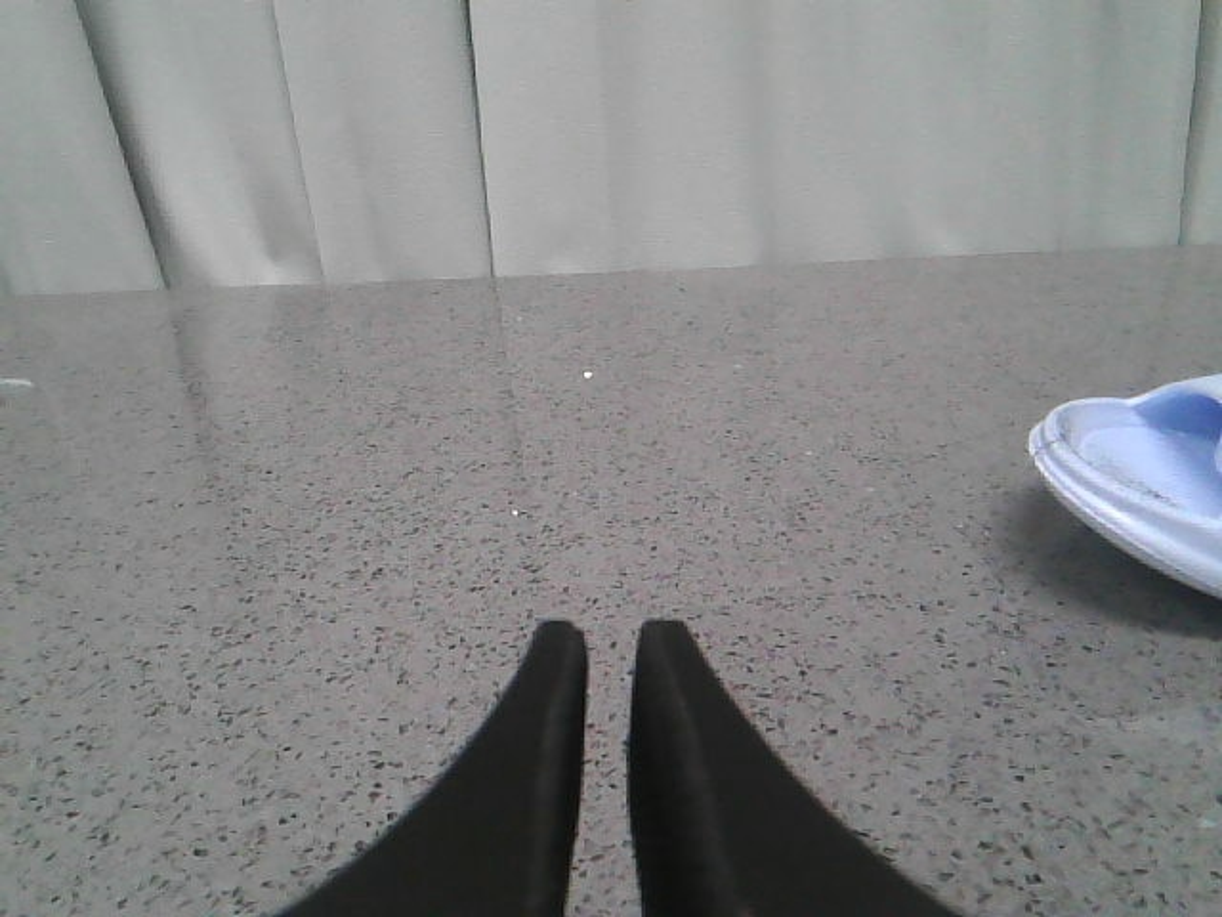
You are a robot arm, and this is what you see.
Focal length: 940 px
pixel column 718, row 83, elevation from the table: 11 cm
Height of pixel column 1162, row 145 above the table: 6 cm
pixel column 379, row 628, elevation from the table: 0 cm
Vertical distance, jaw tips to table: 9 cm
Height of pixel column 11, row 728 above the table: 0 cm
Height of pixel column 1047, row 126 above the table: 8 cm
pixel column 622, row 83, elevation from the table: 12 cm
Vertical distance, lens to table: 16 cm
